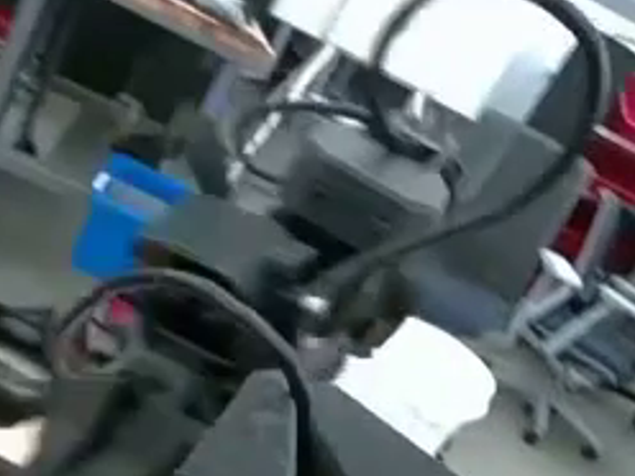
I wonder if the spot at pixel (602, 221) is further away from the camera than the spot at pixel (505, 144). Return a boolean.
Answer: True
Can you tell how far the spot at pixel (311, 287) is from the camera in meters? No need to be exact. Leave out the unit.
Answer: 0.3
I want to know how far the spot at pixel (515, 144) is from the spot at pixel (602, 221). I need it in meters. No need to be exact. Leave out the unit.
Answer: 0.9
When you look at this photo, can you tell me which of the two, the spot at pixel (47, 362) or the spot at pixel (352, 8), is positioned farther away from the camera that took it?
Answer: spot at pixel (352, 8)
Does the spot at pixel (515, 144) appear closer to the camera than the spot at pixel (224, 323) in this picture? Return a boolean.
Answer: False
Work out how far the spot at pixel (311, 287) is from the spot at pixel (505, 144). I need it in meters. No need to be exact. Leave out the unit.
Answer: 2.9
